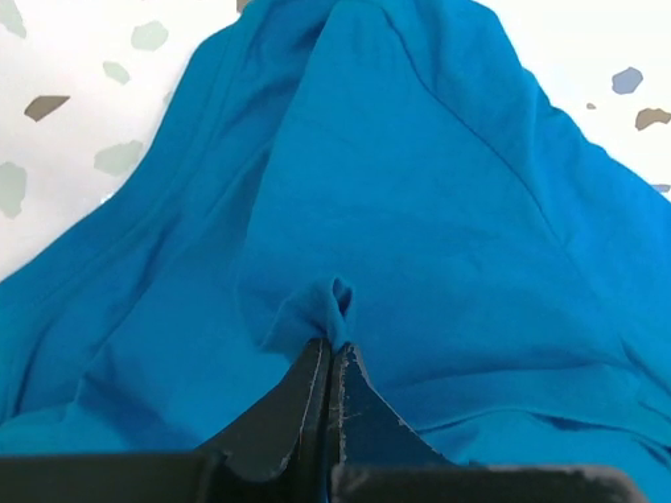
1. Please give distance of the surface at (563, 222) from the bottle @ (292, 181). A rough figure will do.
I can't tell, because I don't see any bottle.
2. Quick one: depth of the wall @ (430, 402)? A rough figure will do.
I don't see a wall.
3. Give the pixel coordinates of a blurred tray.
I'd need a view that shows the blurred tray, and this one doesn't.
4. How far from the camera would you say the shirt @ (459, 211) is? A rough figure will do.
Approximately 9in
